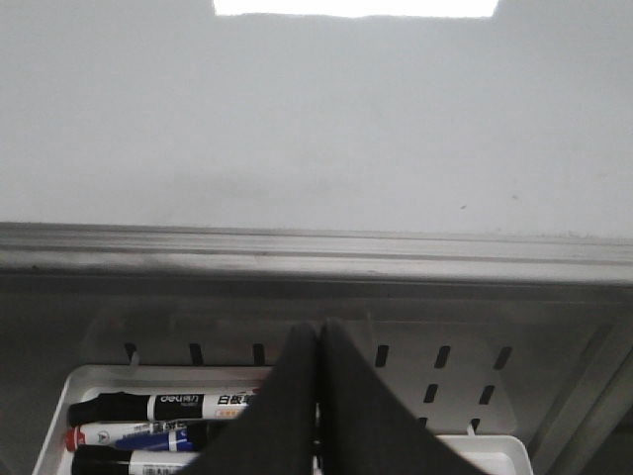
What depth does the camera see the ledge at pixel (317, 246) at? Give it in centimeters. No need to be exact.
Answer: 20 centimeters
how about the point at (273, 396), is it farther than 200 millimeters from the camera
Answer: No
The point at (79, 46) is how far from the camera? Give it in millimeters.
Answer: 199 millimeters
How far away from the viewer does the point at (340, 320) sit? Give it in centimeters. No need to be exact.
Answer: 28 centimeters
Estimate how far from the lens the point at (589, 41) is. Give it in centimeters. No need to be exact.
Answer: 21 centimeters
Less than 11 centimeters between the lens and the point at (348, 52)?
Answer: No
